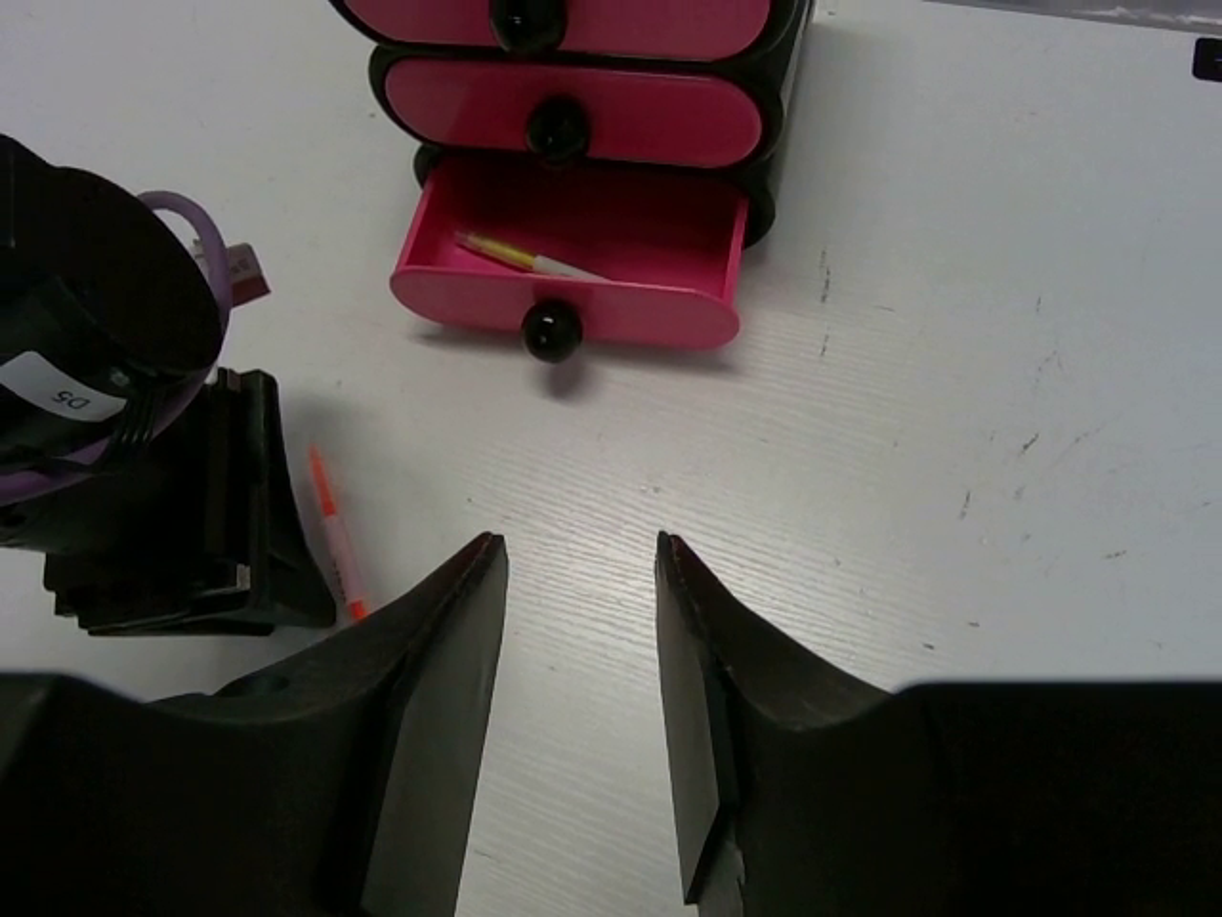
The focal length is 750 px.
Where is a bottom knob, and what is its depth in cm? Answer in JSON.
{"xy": [554, 323], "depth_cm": 35.8}
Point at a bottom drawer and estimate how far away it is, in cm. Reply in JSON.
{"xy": [659, 237], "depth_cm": 40.8}
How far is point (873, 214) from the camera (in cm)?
41.2
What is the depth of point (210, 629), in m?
0.33
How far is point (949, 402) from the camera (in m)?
0.36
